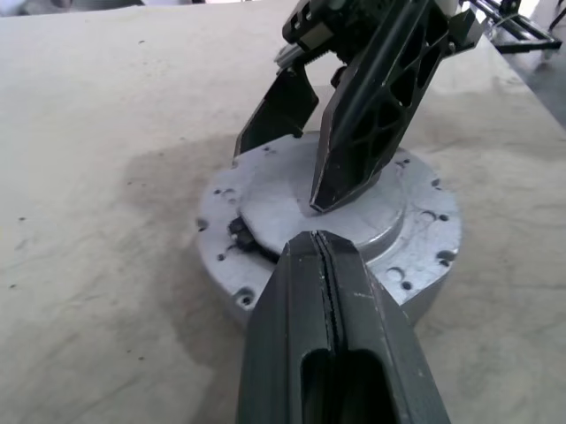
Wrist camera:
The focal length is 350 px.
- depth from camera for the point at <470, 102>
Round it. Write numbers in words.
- Twenty-three centimetres
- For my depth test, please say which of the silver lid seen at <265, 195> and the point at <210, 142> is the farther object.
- The point at <210, 142>
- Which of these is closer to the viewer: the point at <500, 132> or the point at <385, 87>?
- The point at <385, 87>
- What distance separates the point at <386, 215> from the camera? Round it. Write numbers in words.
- Eleven centimetres
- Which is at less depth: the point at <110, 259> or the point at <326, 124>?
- The point at <326, 124>
